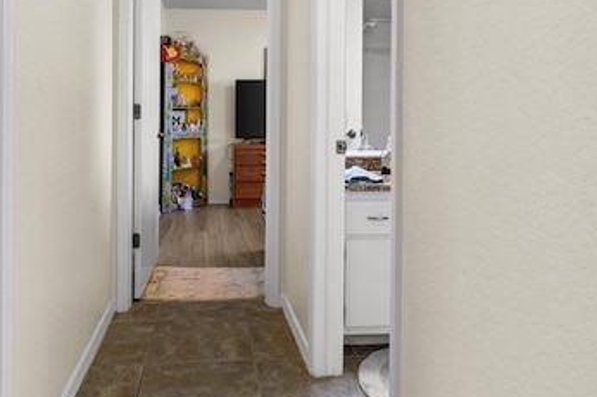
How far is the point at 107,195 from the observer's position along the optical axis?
10.0 ft

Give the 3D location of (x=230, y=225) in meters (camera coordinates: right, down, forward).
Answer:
(-0.75, 0.29, 6.44)

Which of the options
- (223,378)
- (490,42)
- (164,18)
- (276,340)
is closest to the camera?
(490,42)

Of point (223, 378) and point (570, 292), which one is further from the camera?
point (223, 378)

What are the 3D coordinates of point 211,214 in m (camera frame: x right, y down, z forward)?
(-1.07, 0.20, 7.22)

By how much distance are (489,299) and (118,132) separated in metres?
2.68

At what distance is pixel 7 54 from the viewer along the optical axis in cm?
134

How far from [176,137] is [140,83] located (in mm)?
4550

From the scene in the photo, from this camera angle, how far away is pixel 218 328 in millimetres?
2989

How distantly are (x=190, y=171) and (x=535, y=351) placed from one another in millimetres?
7519

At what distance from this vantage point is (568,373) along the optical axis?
2.39 ft

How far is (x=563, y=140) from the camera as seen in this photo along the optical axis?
0.73m

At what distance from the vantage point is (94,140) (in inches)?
104

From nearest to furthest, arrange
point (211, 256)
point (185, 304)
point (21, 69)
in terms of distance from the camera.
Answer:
point (21, 69) → point (185, 304) → point (211, 256)

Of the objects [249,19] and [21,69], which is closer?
[21,69]

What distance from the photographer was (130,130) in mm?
3274

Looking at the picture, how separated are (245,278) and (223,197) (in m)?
4.34

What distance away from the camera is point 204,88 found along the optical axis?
7.96 meters

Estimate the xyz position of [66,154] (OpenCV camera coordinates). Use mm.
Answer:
(-823, -156, 2066)

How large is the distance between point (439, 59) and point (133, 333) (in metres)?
2.25

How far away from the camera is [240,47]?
817 cm

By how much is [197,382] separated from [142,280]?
1.30m

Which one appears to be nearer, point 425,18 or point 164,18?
point 425,18
